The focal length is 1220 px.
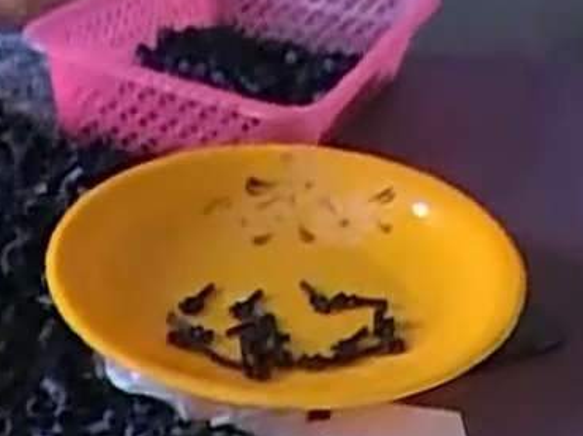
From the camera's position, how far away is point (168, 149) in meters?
0.806

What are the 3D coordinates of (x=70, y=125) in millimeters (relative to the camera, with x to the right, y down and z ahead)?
(-146, -61, 806)

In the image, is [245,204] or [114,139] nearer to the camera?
[245,204]

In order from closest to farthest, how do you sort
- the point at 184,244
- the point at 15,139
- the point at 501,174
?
1. the point at 184,244
2. the point at 15,139
3. the point at 501,174

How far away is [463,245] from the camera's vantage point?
0.688m

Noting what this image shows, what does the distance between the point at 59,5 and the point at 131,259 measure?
0.271m

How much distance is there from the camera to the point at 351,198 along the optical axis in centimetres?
73.7

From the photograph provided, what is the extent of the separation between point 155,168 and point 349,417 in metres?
0.225

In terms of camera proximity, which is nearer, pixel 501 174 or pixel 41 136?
pixel 41 136

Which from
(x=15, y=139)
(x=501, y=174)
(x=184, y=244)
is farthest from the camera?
(x=501, y=174)

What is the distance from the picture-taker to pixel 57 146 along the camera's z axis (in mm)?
782

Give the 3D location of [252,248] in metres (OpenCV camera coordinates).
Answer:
(-0.023, 0.018, 0.714)

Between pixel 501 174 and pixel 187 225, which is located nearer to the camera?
pixel 187 225

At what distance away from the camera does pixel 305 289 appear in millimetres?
680

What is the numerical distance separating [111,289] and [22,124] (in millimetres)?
223

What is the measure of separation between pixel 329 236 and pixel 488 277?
0.111m

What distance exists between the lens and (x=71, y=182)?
28.83 inches

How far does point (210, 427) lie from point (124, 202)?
0.188 metres

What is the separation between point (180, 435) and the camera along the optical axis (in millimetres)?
527

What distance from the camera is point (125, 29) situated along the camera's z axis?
2.938 feet

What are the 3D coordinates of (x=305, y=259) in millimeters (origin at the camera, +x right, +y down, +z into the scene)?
(8, 24, 705)

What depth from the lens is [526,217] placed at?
5.488ft

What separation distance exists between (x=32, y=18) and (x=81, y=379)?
34.4 centimetres
